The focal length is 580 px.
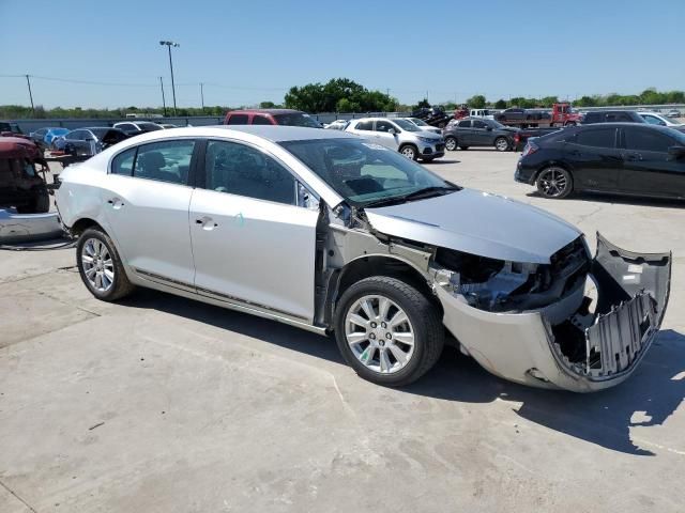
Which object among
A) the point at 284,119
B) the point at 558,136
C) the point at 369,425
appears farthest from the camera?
the point at 284,119

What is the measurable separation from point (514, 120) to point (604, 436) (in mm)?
33112

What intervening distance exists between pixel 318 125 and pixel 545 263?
1447 centimetres

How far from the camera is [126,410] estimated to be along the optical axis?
141 inches

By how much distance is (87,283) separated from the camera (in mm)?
5605

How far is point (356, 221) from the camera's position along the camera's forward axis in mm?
3824

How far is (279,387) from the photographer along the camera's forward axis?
386cm

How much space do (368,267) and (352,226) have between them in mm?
304

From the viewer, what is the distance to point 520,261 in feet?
11.2

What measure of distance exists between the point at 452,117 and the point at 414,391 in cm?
4449

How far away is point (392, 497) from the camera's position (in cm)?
276

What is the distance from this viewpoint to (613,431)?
130 inches

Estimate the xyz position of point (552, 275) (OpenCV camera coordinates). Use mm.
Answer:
(1377, 123, 3768)

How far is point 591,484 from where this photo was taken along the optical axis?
2842 millimetres

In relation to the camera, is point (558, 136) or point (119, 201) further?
point (558, 136)

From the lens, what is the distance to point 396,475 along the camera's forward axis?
2.93m

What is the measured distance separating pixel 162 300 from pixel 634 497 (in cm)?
433

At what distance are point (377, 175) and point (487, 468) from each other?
233cm

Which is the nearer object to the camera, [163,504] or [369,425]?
[163,504]

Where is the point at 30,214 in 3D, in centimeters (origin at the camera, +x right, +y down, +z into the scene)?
(-447, -61, 823)

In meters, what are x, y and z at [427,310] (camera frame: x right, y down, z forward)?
(0.52, 0.33, 3.51)

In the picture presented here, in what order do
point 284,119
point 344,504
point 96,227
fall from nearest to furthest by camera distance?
point 344,504
point 96,227
point 284,119

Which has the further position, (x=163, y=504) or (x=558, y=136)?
(x=558, y=136)
